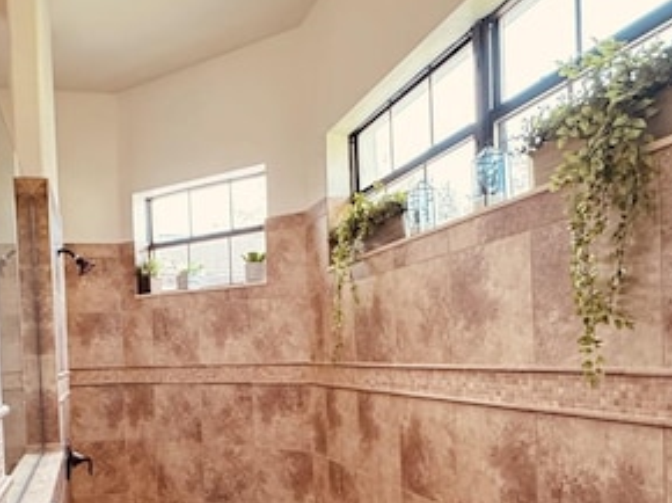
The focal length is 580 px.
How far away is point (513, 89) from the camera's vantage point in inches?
84.3

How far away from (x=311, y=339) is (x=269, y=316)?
27cm

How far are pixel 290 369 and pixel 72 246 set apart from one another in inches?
61.1

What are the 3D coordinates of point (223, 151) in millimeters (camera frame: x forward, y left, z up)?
(3350, 670, 531)

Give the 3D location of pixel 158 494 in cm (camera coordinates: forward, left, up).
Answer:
(308, 105, -144)

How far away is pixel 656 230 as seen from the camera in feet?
4.57

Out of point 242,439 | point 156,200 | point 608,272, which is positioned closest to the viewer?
point 608,272

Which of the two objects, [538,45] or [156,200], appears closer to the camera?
[538,45]

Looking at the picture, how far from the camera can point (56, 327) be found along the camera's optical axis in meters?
2.40

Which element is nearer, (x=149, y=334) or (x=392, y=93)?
(x=392, y=93)

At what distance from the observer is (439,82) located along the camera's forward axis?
8.16 ft

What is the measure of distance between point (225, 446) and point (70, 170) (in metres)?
1.94

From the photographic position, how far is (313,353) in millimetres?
2993

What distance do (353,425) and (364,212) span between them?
0.93m

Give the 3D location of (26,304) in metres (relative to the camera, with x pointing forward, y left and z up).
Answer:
(2.27, 1.34, -0.22)

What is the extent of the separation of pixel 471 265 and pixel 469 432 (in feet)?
1.69

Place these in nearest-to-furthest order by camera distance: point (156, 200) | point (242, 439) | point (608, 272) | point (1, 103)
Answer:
point (608, 272) → point (1, 103) → point (242, 439) → point (156, 200)

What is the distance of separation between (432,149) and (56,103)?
2.33 m

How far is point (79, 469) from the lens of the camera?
10.0 ft

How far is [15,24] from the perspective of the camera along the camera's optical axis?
227 centimetres

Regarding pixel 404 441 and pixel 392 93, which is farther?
pixel 392 93

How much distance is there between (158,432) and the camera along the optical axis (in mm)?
3141

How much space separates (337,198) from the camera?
2.91 metres
